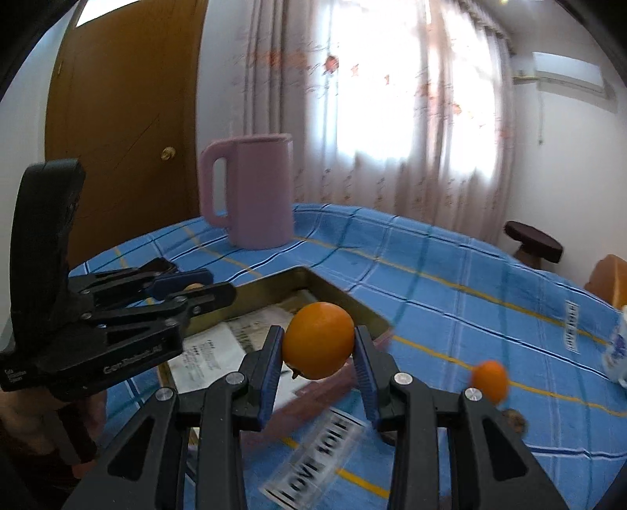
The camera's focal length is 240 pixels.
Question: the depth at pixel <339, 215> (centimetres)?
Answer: 48.2 cm

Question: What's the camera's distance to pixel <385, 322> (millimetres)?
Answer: 213 mm

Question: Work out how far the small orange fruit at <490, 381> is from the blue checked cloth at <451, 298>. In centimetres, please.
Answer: 17.8 cm

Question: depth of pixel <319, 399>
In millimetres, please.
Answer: 161 mm

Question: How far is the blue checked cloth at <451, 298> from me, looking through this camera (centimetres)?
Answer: 31.5 cm

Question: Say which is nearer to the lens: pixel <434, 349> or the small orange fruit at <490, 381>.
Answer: The small orange fruit at <490, 381>

